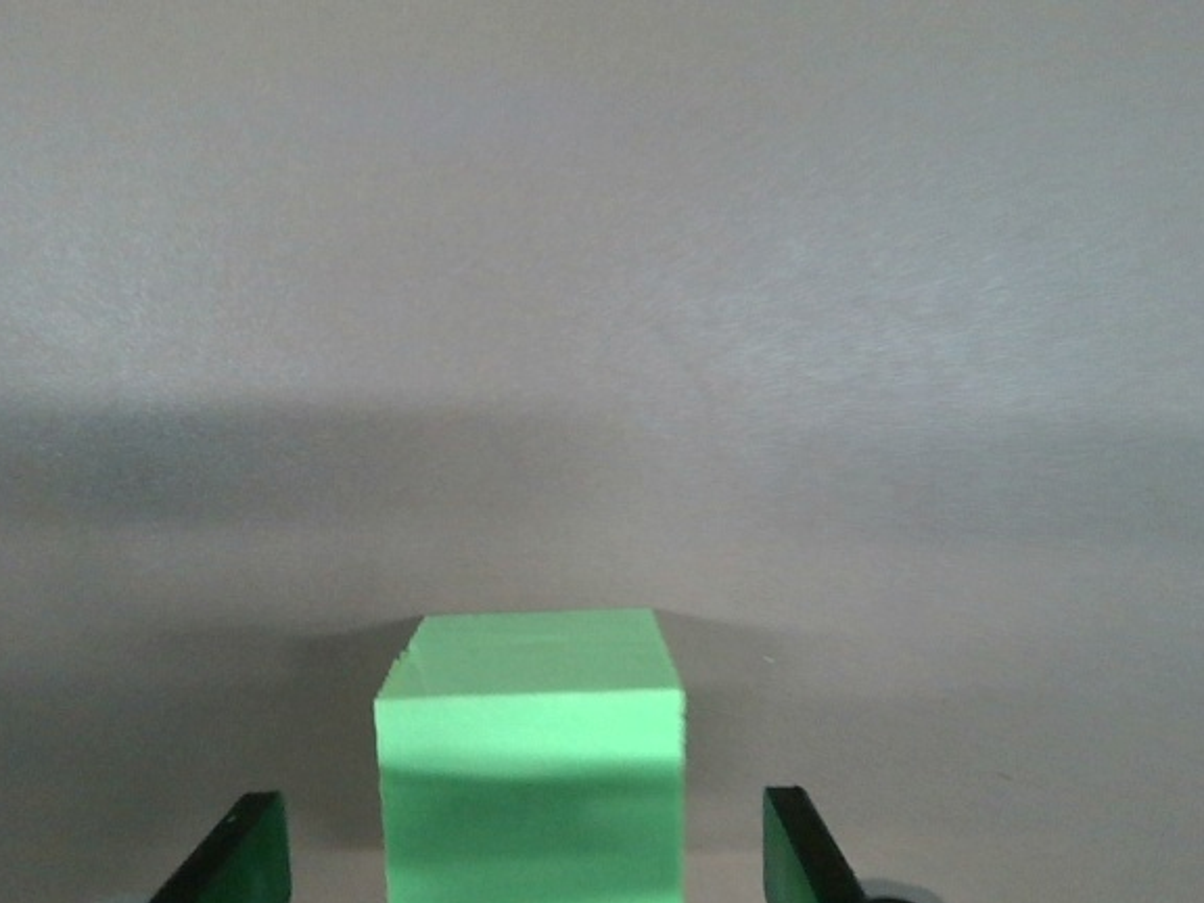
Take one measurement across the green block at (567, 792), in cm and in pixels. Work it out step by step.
Actual span ≈ 5.9 cm
Opposite edges: (382, 801), (684, 788)
Apparent span = sqrt((684 - 382)^2 + (801 - 788)^2) = 302 px
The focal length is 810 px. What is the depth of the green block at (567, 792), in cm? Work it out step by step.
Distance = focal length * actual span / apparent span = 810 * 5.9 / 302 = 15.8 cm
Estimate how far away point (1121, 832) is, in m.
0.229
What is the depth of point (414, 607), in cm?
21.8
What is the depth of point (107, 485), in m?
0.213
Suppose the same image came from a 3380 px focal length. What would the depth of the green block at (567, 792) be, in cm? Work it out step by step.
Distance = focal length * actual span / apparent span = 3380 * 5.9 / 302 = 66.0 cm
